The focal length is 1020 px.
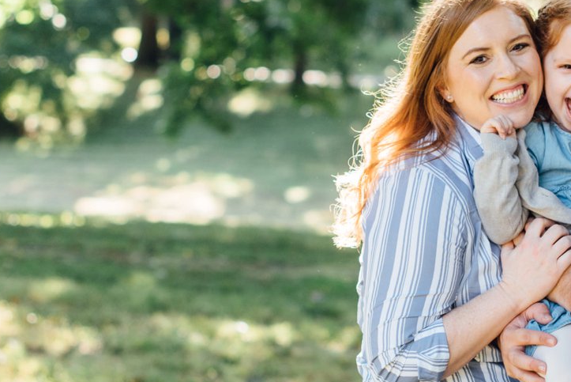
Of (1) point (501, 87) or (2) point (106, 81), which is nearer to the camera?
(1) point (501, 87)

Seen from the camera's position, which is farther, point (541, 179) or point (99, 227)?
point (99, 227)

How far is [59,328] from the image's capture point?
771cm

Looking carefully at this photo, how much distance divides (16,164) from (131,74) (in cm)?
1021

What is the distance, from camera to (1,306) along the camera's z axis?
322 inches

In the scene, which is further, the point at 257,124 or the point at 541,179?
the point at 257,124

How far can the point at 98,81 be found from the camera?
37333 mm

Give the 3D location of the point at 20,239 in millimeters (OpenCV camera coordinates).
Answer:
(-3134, 584, 12464)

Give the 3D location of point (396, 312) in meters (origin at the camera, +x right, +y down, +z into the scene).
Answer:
(0.26, 0.28, 2.37)

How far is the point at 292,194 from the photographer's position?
951 inches

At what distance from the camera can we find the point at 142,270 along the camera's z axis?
10805 mm

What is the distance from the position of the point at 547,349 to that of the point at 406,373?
0.34m

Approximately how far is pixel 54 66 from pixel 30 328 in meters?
25.9

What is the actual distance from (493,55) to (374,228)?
1.77 ft

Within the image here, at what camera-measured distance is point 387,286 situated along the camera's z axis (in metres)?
2.38

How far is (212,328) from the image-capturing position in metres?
8.21

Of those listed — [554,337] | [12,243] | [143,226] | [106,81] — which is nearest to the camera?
[554,337]

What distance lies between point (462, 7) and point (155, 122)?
31.6 meters

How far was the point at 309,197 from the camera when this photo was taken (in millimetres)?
23769

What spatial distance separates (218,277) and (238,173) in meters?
16.7

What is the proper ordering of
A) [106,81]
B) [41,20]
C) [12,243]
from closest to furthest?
1. [12,243]
2. [41,20]
3. [106,81]

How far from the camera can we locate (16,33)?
31.6 m

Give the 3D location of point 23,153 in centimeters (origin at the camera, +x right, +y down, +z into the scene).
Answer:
(-778, -110, 3138)
